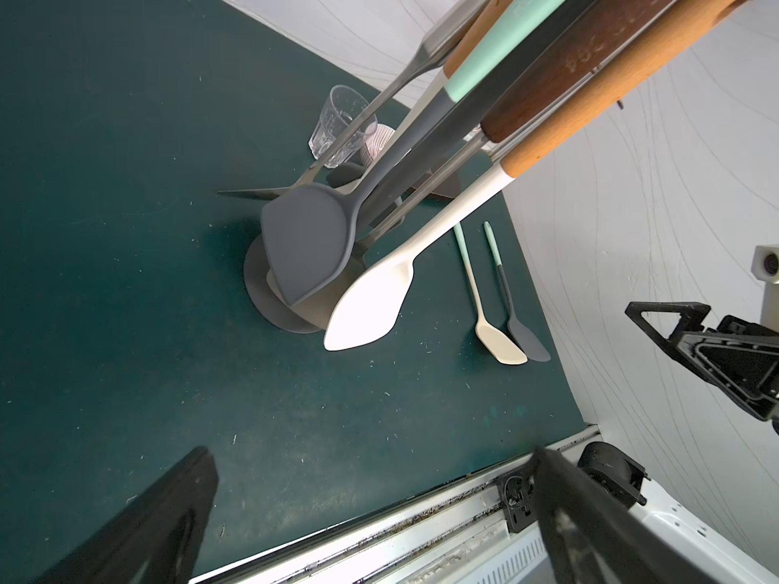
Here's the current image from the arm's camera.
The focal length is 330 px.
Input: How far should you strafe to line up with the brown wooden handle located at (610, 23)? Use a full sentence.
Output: To be in line with the brown wooden handle located at (610, 23), the fingertips should slide 9.8 cm to the right.
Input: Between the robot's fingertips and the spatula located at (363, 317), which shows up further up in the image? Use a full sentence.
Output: In the image, the spatula located at (363, 317) appears further up.
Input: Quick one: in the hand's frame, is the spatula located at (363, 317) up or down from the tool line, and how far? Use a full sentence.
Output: The up/down move of the end effector in its own frame that lines it up with the spatula located at (363, 317) is 8.5 cm down.
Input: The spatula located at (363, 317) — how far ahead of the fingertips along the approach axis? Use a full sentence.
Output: The forward offset of the spatula located at (363, 317) from the gripper's fingertips along the tool axis is 20.8 cm.
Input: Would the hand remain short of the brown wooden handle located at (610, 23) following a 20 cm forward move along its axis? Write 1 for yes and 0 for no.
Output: 0
